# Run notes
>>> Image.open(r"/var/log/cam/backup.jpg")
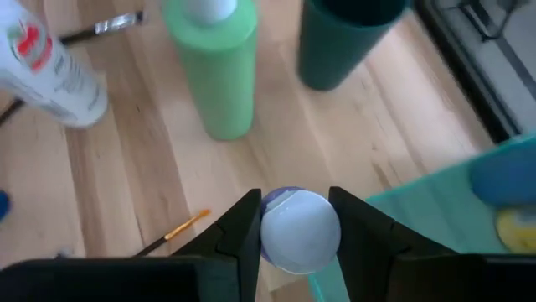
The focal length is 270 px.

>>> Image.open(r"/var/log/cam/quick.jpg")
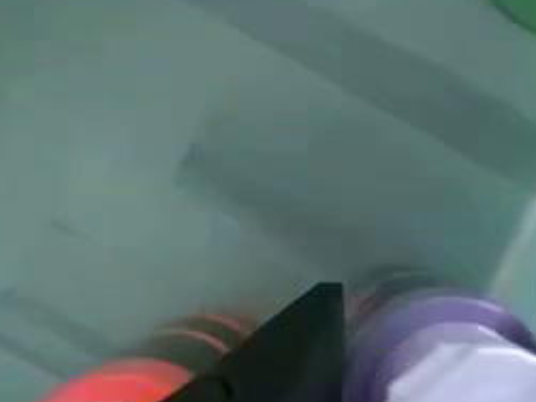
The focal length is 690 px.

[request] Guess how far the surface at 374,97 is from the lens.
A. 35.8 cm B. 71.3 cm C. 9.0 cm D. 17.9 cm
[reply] D
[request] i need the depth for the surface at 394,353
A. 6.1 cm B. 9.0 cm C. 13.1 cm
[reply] B
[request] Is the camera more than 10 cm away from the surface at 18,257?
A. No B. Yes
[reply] B
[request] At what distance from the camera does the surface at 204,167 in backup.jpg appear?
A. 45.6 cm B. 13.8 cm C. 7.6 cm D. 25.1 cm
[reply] D
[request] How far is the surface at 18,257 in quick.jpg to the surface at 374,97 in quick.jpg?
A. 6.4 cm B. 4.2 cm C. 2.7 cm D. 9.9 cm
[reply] D
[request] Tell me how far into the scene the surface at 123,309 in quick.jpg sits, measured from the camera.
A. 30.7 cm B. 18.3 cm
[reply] B
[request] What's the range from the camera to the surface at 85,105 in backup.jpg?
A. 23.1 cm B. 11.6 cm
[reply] A
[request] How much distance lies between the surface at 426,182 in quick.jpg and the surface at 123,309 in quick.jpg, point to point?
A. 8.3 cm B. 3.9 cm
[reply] A
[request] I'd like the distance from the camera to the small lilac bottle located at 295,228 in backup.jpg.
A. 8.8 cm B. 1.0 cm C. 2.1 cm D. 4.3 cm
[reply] A
